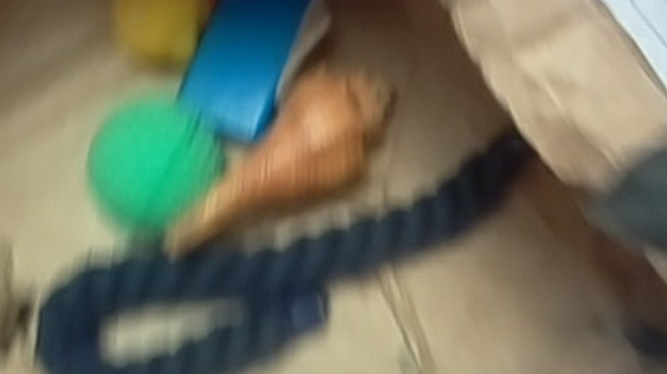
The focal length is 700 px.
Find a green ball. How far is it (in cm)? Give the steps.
Position in the image: (156, 160)
Opposite edges: (103, 209), (194, 117)
Span in pixels = √((194 - 103)² + (209 - 117)²) = 129 px
Physical span ≈ 3.7 cm
Depth = focal length · physical span / span in pixels = 700 · 3.7 / 129 = 20.1 cm
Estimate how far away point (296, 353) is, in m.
0.217
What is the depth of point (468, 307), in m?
0.218
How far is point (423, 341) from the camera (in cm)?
21.7
